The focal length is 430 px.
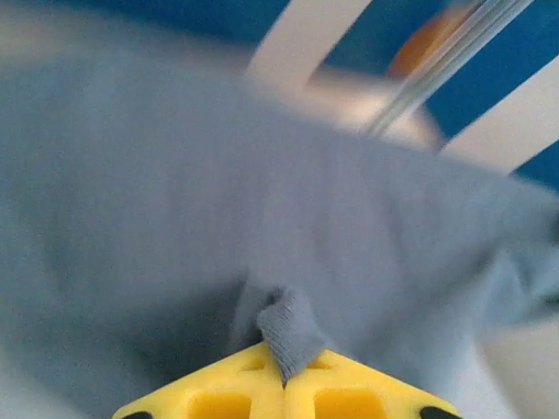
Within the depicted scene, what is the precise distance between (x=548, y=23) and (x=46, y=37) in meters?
0.725

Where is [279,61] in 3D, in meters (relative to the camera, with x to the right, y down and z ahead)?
(0.000, -0.210, 0.612)

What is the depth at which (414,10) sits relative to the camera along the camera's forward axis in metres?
0.642

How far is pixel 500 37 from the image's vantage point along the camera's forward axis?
2.414 ft

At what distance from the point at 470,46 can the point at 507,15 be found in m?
0.072

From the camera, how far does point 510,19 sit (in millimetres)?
716

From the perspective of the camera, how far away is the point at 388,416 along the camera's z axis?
6.4cm

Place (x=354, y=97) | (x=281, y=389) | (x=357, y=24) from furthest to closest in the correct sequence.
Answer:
(x=354, y=97), (x=357, y=24), (x=281, y=389)

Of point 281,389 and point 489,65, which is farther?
point 489,65

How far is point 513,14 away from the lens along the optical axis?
0.711 meters

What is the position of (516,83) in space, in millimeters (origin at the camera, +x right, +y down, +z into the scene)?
(402, -213, 723)

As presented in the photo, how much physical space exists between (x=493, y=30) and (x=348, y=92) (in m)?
0.266

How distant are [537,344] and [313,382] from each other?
805 millimetres

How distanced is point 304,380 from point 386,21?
659mm

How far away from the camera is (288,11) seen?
1.753 ft

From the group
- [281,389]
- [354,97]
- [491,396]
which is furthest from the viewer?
[354,97]

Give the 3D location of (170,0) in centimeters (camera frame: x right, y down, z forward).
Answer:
(-11.4, -22.0, 44.8)

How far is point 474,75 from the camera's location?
771mm

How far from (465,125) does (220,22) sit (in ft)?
1.657

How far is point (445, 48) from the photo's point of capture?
77.2 cm

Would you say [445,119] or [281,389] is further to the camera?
[445,119]

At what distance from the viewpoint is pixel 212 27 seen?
50.5 centimetres
